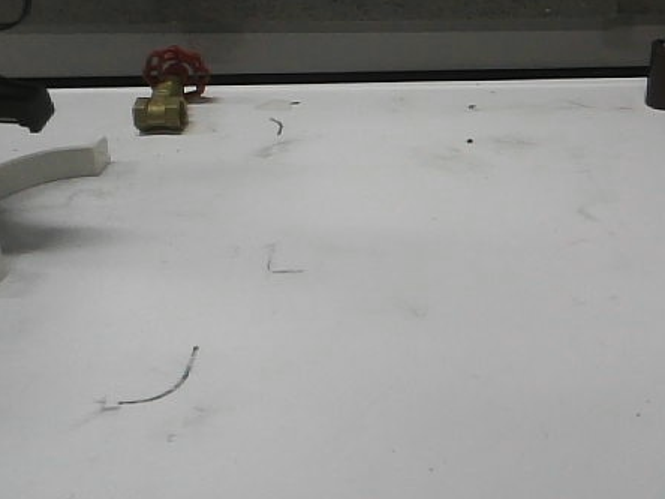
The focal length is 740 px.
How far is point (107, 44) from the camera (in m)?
0.653
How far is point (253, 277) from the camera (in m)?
0.398
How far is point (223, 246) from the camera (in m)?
0.427
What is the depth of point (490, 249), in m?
0.420
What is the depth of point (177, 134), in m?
0.560
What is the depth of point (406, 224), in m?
0.448
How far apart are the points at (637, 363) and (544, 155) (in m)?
0.214
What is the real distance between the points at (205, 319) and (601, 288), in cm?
20.3
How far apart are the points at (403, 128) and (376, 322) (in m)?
0.237
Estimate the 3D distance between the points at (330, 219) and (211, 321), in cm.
10.8
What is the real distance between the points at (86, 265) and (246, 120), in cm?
20.1
